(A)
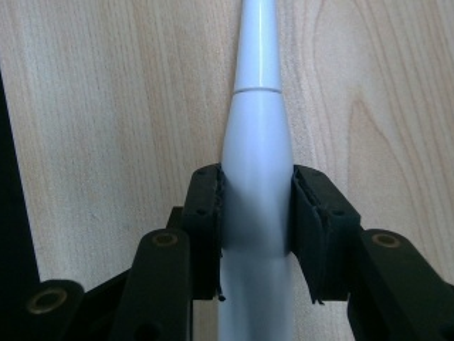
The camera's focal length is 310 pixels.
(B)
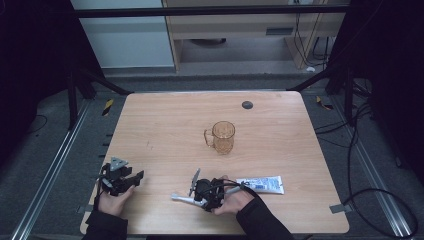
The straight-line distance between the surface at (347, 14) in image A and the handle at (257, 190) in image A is seventy-six millimetres.
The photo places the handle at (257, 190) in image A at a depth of eighty-nine millimetres.
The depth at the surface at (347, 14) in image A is one hundred thirteen millimetres.
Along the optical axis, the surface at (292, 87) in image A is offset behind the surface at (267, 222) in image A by twenty-four millimetres.
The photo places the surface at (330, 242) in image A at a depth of seventy-three millimetres.
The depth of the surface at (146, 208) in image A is one hundred sixteen millimetres.
